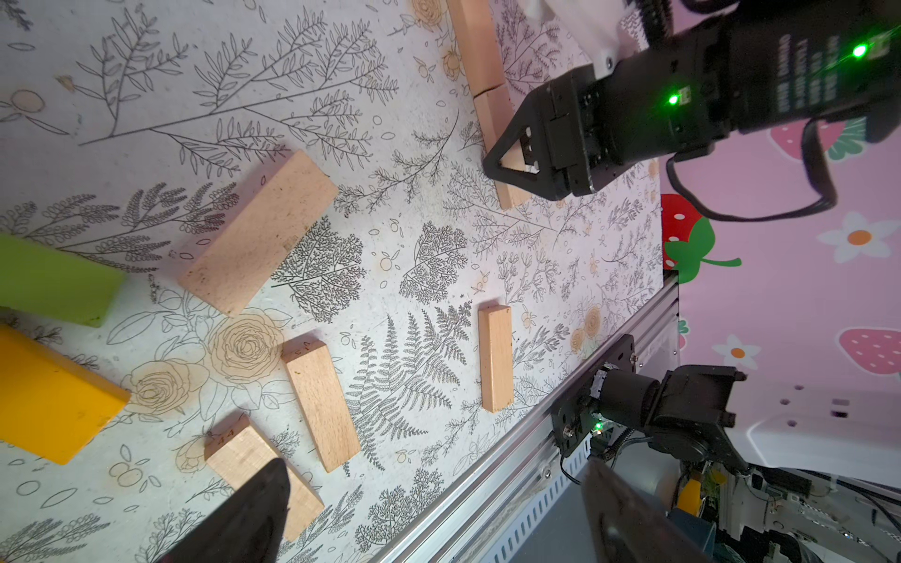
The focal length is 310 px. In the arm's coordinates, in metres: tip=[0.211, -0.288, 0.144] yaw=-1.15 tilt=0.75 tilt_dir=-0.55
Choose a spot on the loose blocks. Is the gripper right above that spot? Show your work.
Loose blocks: at (322, 405)
Spot straight below the gripper: (318, 371)
Error right in the image ≈ 0.002 m
Error up in the image ≈ -0.020 m
Image right, in the arm's axes = (cos(yaw), sin(yaw)) = (cos(-1.15), sin(-1.15)) = (0.408, -0.913)
Image up, in the arm's axes = (-sin(yaw), cos(yaw)) = (0.913, 0.408)
Move = error right × image right + error up × image up = 0.002 × (0.408, -0.913) + (-0.020) × (0.913, 0.408) = (-0.017, -0.010) m
Goal = tip + move = (0.211, -0.288) + (-0.017, -0.010) = (0.194, -0.298) m
Length of the move = √((-0.017)² + (-0.010)²) = 0.01972 m
Lined up (within 0.02 m)? 0.01972 < 0.02, so yes
